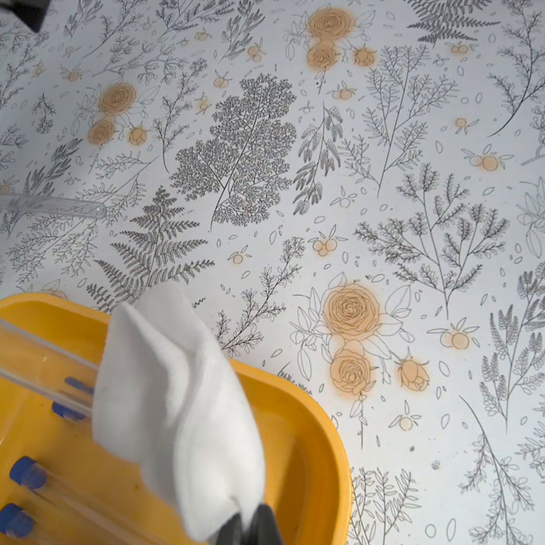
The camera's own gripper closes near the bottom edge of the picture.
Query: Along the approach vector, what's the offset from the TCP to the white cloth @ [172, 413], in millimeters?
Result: 10 mm.
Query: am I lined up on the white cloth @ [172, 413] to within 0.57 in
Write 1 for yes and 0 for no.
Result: 0
